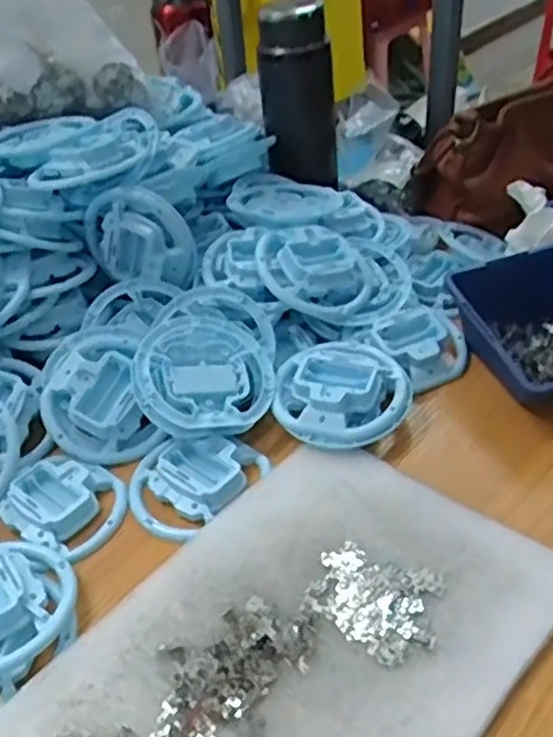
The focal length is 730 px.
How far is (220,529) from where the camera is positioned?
492 millimetres

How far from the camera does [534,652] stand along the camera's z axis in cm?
40.4

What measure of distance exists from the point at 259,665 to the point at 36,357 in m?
0.35

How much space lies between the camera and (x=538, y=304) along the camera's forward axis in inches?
23.86

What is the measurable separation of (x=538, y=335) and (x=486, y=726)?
343 mm

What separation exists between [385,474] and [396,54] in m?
1.96

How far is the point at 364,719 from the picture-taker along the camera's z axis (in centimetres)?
38.2

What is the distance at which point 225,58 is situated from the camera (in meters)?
1.00

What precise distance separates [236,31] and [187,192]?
421 mm

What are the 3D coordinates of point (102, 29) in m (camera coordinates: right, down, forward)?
(-0.175, -0.341, 0.745)

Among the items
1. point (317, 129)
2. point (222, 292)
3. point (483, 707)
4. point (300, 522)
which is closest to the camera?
point (483, 707)

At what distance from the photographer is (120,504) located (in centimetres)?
52.0

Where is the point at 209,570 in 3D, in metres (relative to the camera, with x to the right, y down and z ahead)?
(-0.044, 0.131, 0.466)

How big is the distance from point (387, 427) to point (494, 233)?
0.923ft

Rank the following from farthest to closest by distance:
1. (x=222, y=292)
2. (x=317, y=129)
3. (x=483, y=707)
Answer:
(x=317, y=129) > (x=222, y=292) > (x=483, y=707)

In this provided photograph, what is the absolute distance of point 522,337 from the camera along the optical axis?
617 mm

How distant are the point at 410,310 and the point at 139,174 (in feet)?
0.87

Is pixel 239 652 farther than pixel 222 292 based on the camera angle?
No

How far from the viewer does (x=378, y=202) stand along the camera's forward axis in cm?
76.9

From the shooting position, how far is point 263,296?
2.014ft

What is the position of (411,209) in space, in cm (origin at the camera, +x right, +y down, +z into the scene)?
(14.1, -16.6, 76.6)

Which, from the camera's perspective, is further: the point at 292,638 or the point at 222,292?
the point at 222,292

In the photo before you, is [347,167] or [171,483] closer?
[171,483]
